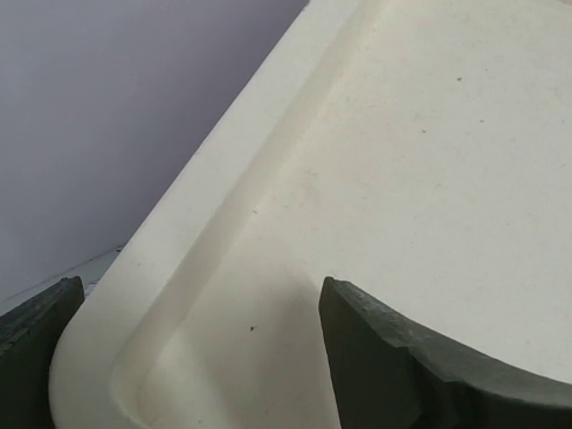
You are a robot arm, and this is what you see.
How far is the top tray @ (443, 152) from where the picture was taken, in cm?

about 19.3 cm

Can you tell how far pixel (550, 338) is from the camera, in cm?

about 16.7 cm

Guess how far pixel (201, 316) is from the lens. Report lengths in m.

about 0.150 m

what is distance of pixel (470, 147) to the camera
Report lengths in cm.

about 19.6 cm

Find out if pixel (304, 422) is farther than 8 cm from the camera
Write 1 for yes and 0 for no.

1

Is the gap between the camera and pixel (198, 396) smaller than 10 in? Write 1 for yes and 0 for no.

1

